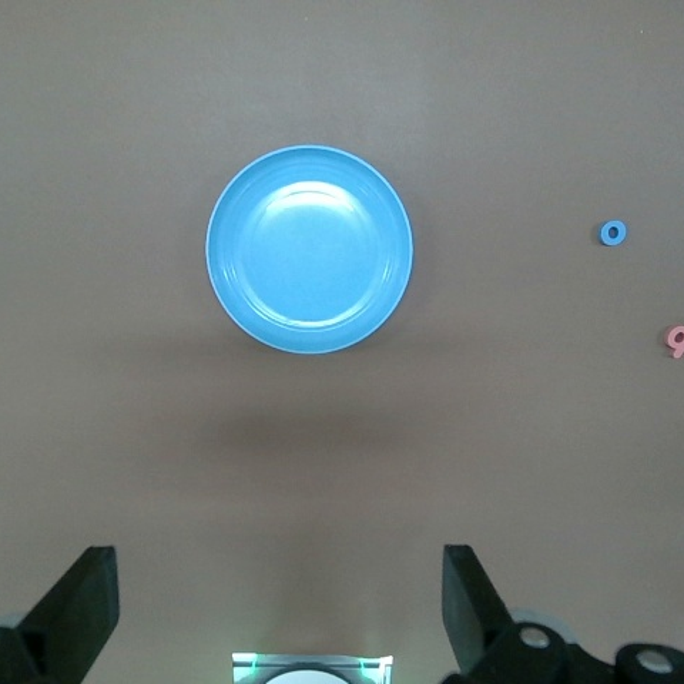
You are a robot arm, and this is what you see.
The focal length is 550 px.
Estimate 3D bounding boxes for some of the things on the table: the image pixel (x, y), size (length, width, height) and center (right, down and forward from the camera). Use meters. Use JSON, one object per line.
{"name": "blue plate", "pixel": [309, 248], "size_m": [0.193, 0.192, 0.019], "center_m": [-0.032, -0.088, 0.542]}

